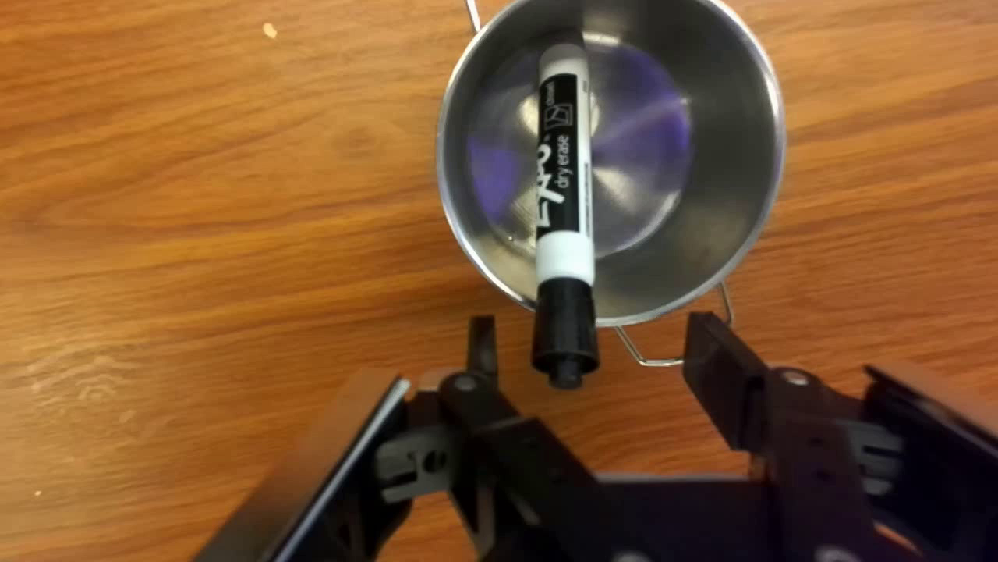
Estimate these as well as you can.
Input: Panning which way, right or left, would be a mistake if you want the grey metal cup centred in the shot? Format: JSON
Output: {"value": "left"}
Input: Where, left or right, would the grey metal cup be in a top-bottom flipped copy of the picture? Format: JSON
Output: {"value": "right"}
